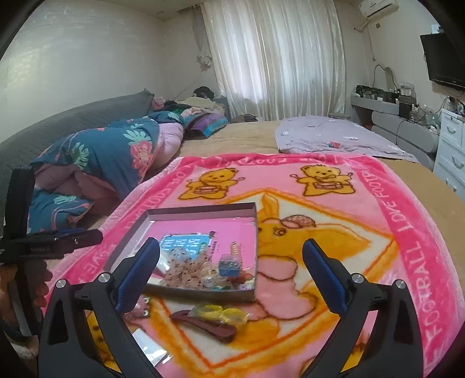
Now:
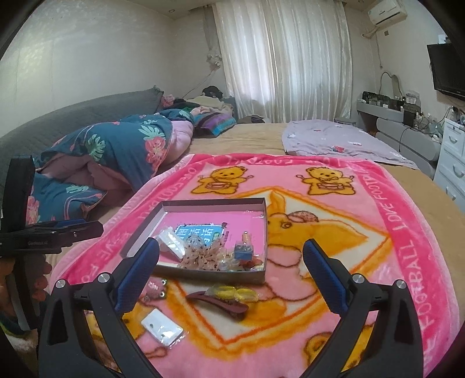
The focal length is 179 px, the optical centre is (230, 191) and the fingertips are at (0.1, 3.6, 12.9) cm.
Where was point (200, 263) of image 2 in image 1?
[183, 279]
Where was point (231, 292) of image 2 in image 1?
[217, 314]
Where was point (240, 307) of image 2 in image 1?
[227, 330]
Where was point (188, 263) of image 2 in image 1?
[171, 280]
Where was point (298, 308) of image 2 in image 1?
[292, 329]
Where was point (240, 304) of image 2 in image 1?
[227, 326]
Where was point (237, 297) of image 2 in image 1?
[222, 319]
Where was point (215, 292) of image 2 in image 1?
[199, 313]
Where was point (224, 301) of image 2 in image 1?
[209, 323]
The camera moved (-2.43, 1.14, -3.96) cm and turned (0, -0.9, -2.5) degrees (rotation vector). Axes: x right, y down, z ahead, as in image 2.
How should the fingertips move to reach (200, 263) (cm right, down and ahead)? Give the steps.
Same point in image 1: (183, 279)
Lens distortion: too large to triangulate
Depth by eye: about 29.8 cm
Right of the camera: about -5.4 cm
Down from the camera: about 12.8 cm
Offset = (right, down, depth) - fingertips = (-5.4, 12.8, 29.8) - (0.1, 3.6, 12.9) = (-5.5, 9.2, 16.9) cm
Between the fingers? no
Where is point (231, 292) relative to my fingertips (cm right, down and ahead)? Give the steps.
Same point in image 1: (217, 314)
Lens distortion: too large to triangulate
Depth by eye: about 24.2 cm
Right of the camera: about 0.2 cm
Down from the camera: about 15.5 cm
Offset = (right, down, depth) - fingertips = (0.2, 15.5, 24.2) - (0.1, 3.6, 12.9) = (0.1, 11.9, 11.3) cm
Between the fingers? no
